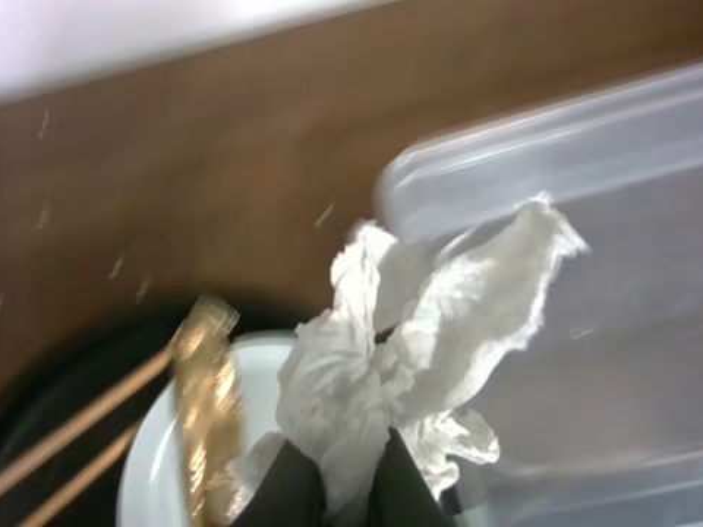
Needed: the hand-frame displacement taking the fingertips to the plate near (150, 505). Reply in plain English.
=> About 11.6 centimeters to the left, 17.9 centimeters down and 12.4 centimeters forward.
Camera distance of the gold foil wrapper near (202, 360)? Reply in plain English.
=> 28.2 centimeters or so.
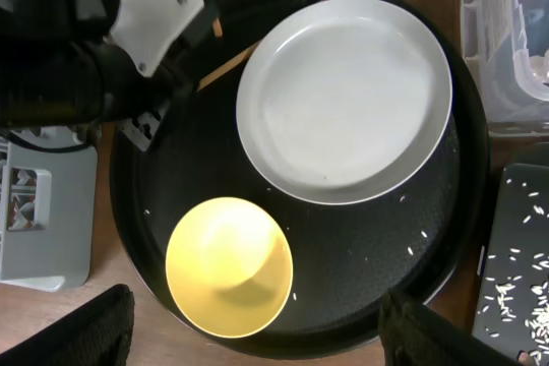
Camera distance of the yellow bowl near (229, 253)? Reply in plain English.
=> 32.5 centimeters or so.
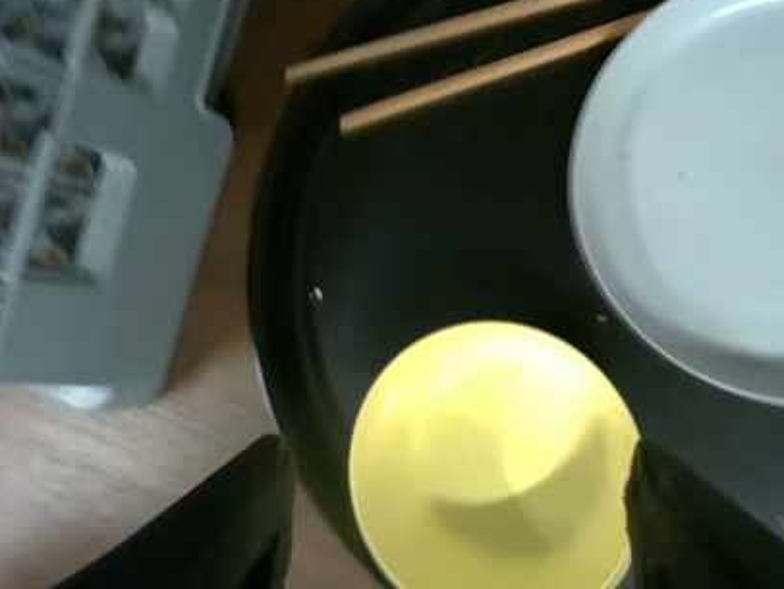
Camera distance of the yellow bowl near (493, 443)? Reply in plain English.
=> 28.3 centimeters or so.
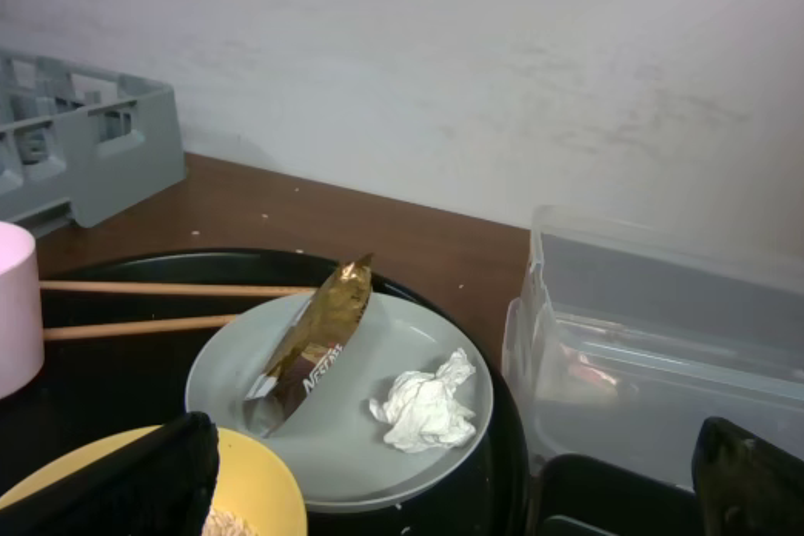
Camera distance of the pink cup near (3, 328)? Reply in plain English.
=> 26.0 centimeters or so.
